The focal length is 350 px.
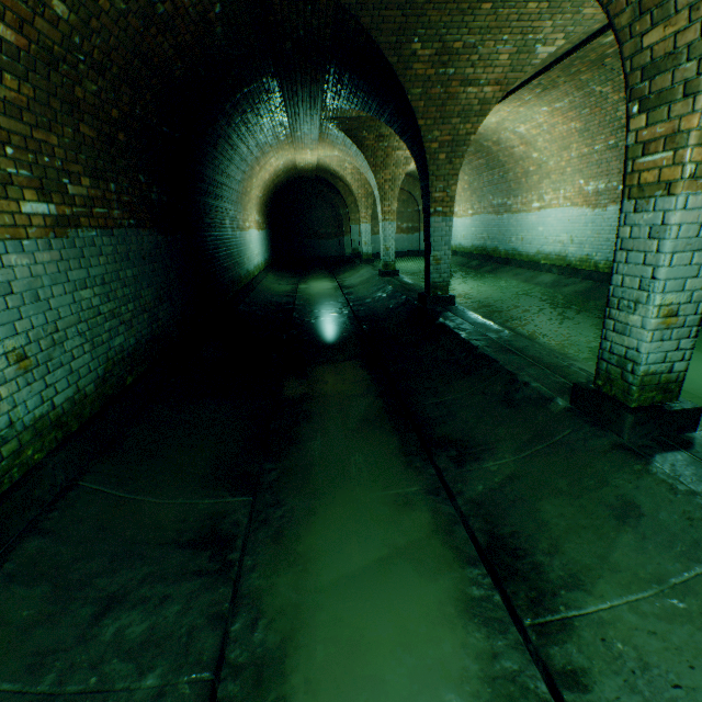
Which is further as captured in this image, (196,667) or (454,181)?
(454,181)

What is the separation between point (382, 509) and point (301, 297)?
10.0 meters

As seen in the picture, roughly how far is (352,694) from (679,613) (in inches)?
68.5

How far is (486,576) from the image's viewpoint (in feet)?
7.58

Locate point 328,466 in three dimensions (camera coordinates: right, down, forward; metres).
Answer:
(-0.22, 1.14, 3.47)

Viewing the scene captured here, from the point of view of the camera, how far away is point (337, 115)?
8.79 metres

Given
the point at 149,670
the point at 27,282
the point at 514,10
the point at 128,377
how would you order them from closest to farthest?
the point at 149,670 < the point at 27,282 < the point at 128,377 < the point at 514,10

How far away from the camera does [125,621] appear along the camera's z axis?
6.58ft

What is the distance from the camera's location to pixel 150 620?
203 cm

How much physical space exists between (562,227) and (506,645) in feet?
37.2

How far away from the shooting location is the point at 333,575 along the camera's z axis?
2.38 m

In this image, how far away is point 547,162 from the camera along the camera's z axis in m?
10.3

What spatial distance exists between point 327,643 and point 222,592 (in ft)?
2.33

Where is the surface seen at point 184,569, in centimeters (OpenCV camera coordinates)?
(-110, 145, 233)

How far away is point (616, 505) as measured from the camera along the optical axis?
7.92 feet

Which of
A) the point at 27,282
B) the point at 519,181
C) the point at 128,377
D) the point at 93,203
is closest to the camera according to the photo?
the point at 27,282

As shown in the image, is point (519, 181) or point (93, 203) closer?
point (93, 203)

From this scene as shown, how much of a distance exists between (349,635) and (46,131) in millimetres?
4330

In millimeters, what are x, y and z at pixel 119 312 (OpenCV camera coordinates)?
(-2544, -427, 3850)

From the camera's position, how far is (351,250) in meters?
21.4

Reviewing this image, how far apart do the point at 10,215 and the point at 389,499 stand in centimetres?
361

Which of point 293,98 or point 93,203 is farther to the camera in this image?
point 293,98

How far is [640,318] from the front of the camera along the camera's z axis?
266 cm
